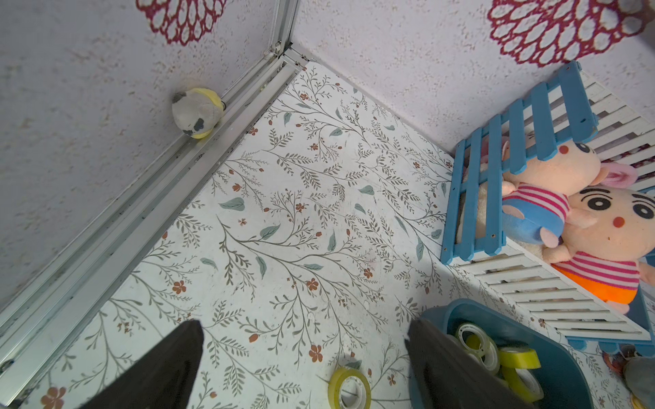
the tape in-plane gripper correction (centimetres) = right: 5, down: 22
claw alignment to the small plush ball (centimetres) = left: 16, up: 5
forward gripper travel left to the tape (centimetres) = 9
